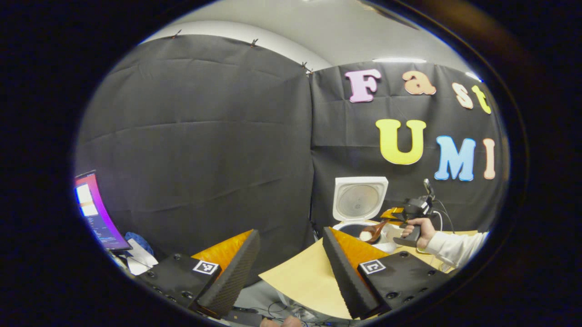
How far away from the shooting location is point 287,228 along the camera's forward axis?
107.6 cm

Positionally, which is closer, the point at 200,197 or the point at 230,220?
the point at 200,197

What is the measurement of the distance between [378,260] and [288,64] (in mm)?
1489

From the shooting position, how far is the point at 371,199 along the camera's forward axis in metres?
0.64

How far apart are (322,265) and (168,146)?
38.19 inches

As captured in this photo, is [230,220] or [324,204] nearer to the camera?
[230,220]

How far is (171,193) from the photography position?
51.2 centimetres

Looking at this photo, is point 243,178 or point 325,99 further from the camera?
point 325,99

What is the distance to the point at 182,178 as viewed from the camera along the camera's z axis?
21.95 inches

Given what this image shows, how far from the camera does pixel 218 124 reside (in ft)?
2.22

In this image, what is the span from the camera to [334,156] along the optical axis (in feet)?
3.72

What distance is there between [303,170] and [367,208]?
2.064ft

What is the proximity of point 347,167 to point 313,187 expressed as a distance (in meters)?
0.38

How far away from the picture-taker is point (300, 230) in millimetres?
1184

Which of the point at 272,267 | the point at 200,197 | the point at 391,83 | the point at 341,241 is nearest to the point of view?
the point at 341,241

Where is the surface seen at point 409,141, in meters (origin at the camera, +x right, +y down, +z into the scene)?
(0.797, -0.186, 0.733)

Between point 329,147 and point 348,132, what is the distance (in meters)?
0.22

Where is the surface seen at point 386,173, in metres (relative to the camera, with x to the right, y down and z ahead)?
(0.675, 0.061, 0.874)

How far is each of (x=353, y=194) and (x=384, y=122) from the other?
64.8 cm

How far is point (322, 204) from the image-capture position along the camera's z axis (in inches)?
49.63

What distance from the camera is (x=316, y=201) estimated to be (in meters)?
1.30

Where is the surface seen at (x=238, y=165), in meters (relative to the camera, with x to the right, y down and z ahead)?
(-0.300, -0.007, 0.786)

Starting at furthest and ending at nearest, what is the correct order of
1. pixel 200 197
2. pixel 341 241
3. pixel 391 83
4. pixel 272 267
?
1. pixel 272 267
2. pixel 391 83
3. pixel 200 197
4. pixel 341 241
